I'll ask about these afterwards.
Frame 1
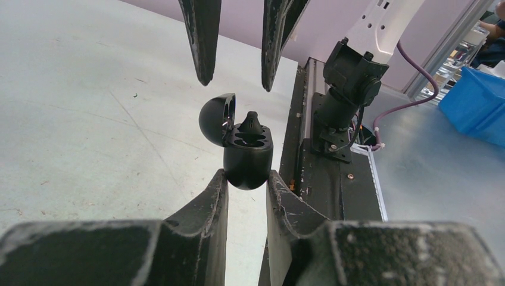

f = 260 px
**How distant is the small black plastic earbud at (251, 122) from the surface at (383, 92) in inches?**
Looks like 26.2 in.

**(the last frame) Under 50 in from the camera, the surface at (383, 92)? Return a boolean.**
true

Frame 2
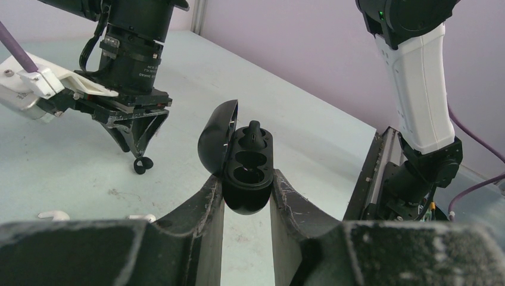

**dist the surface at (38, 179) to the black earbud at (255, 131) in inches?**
Roughly 12.2 in.

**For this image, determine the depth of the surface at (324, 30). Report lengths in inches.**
28.3 in from the camera.

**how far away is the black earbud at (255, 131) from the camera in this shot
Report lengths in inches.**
The depth is 5.5 in.

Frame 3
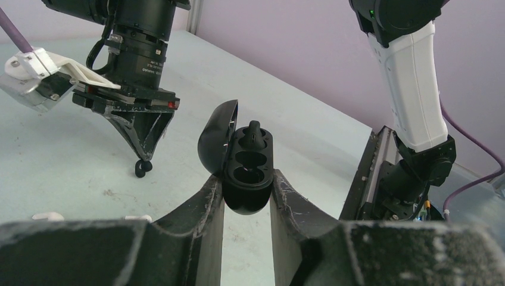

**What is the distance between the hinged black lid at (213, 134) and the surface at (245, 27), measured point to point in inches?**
Best guess: 31.4 in.

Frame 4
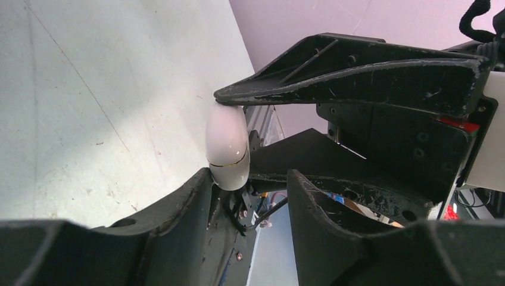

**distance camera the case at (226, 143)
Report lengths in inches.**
It's roughly 5.1 in from the lens.

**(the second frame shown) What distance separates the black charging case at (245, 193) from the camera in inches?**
4.5 in, roughly.

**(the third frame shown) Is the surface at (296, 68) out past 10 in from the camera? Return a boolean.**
true

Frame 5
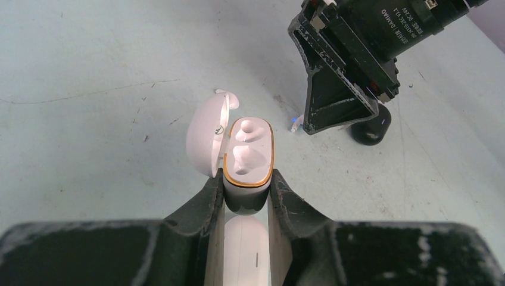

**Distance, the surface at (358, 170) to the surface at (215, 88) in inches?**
Somewhere around 7.2 in.

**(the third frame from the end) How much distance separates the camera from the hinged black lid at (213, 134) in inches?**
Estimated at 4.7 in.

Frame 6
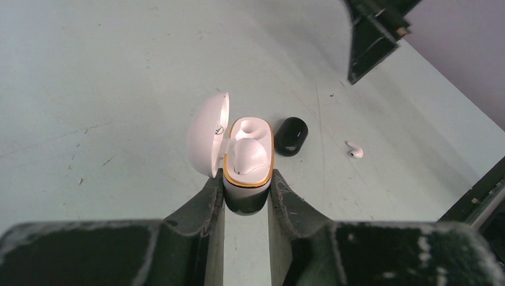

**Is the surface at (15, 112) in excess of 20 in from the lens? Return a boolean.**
false

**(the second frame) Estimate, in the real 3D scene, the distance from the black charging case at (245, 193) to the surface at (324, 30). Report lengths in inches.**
About 28.5 in.

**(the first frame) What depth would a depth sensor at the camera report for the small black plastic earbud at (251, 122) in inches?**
5.2 in or so.

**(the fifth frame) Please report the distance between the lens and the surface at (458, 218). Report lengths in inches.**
I'd say 11.7 in.

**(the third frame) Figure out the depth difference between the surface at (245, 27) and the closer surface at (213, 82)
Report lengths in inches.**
Approximately 7.3 in.

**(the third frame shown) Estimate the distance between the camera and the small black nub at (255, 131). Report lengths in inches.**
5.5 in from the camera.

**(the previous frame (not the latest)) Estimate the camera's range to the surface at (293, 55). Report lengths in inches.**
13.7 in from the camera.

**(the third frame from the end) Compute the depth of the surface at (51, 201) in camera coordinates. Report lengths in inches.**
The camera is 6.0 in from the surface at (51, 201).

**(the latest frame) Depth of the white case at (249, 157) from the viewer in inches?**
Its depth is about 4.3 in.

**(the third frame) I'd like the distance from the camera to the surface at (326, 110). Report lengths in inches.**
Maybe 28.5 in.

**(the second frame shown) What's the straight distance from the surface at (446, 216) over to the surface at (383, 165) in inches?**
That's roughly 5.7 in.

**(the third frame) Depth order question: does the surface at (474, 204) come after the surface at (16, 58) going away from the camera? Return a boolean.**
true

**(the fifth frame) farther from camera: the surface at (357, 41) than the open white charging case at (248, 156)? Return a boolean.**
true

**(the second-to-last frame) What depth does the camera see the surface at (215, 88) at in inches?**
Depth: 11.1 in.

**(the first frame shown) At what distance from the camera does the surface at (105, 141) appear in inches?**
It's roughly 12.9 in from the lens.

